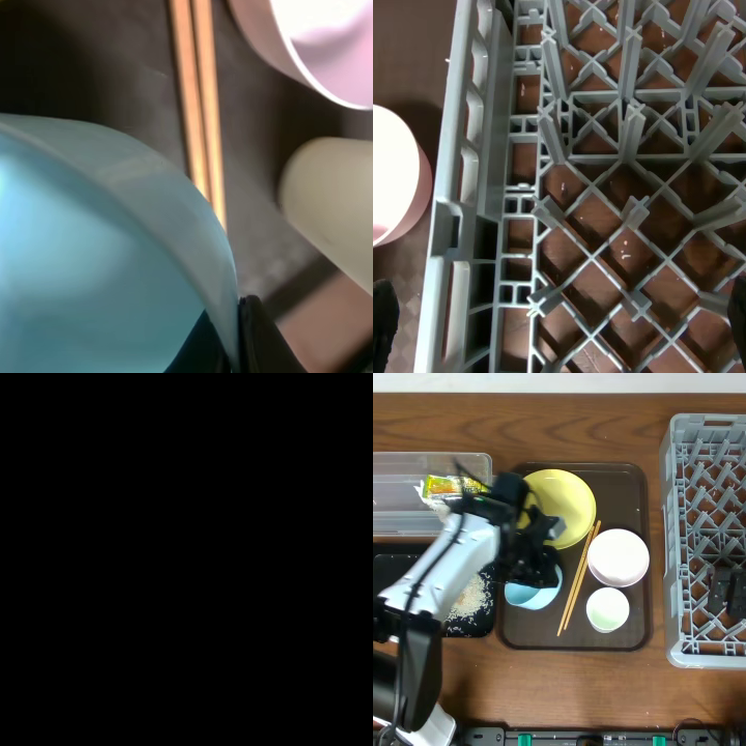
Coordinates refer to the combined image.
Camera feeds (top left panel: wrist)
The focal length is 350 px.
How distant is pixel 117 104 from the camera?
144 mm

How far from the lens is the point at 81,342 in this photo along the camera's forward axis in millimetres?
138

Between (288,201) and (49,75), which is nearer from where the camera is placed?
(49,75)

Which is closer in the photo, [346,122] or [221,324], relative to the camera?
[221,324]

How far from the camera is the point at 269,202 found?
7.55 inches

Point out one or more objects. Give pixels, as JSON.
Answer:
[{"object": "bowl", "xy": [47, 243]}]

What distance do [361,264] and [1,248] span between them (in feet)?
0.461

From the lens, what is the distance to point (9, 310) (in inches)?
5.39

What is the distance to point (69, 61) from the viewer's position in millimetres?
133

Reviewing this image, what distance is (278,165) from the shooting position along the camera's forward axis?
0.186 metres

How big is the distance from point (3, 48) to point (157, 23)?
5.5 cm

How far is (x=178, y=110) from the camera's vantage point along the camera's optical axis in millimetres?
155

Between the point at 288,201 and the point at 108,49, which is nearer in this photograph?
the point at 108,49

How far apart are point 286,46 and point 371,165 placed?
0.068 m

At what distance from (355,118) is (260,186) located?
0.076 m

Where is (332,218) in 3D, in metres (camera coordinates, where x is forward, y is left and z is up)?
(0.153, -0.068, -0.015)

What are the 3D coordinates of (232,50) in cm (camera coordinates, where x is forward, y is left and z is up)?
(15.6, -2.1, 6.1)

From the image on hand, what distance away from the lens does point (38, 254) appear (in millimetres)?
137
